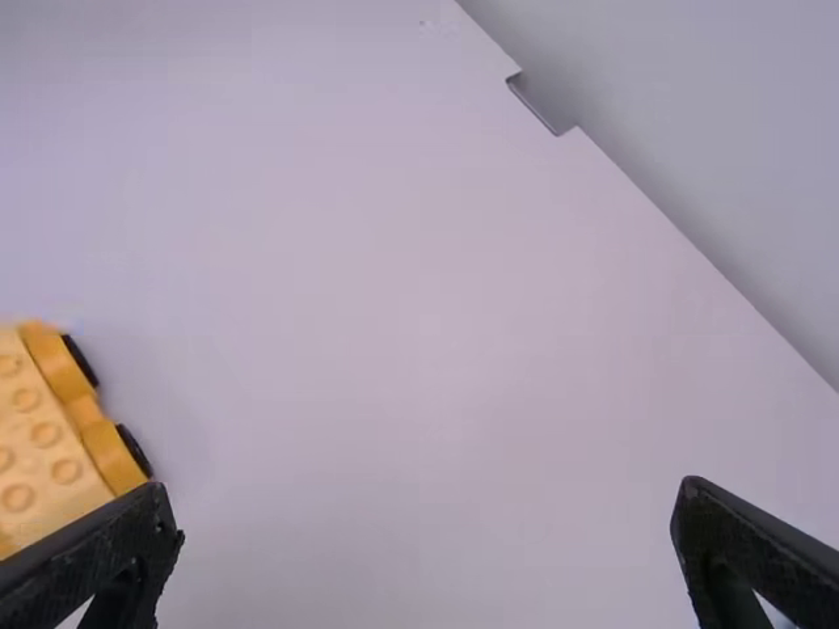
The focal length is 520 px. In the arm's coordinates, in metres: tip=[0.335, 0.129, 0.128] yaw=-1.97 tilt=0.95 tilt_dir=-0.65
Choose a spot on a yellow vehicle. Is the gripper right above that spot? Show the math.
Yellow vehicle: pixel (68, 459)
Where the gripper would land: (309, 548)
Gap right in the picture ≈ -0.095 m
Gap up in the picture ≈ 0.027 m
Picture right, in the arm's axes = (cos(yaw), sin(yaw)) = (cos(-1.97), sin(-1.97)) = (-0.389, -0.921)
Picture up, in the arm's axes = (-sin(yaw), cos(yaw)) = (0.921, -0.389)
Move = gap right × picture right + gap up × picture up = -0.095 × (-0.389, -0.921) + 0.027 × (0.921, -0.389) = (0.062, 0.077) m
Target = tip + move = (0.335, 0.129) + (0.062, 0.077) = (0.397, 0.206) m
Distance to move = √(0.062² + 0.077²) = 0.099 m
Lined up (within 0.02 m)? 0.099 ≥ 0.02, so no
